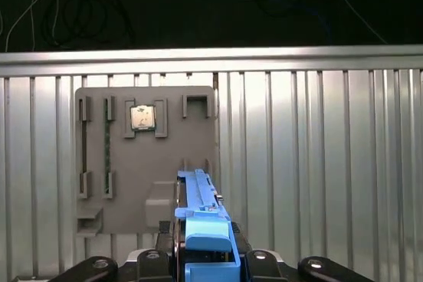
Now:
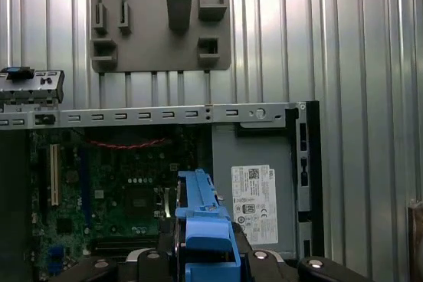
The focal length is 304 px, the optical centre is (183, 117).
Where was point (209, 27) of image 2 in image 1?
hidden
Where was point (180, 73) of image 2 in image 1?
hidden
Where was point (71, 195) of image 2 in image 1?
out of view
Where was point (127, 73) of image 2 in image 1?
[113, 236]
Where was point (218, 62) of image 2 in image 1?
hidden
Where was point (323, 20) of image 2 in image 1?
[311, 179]
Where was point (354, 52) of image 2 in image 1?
[341, 212]
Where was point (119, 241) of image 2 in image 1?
out of view
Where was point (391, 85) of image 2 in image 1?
[379, 245]
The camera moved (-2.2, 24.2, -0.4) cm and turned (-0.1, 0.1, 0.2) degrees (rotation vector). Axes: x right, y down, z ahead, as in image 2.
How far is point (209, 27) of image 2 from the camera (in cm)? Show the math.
Match in image 1: hidden, so can't triangulate
Depth by eye ≈ 45.5 cm
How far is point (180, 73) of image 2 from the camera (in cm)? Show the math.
Match in image 1: hidden, so can't triangulate
Depth by eye ≈ 46.2 cm
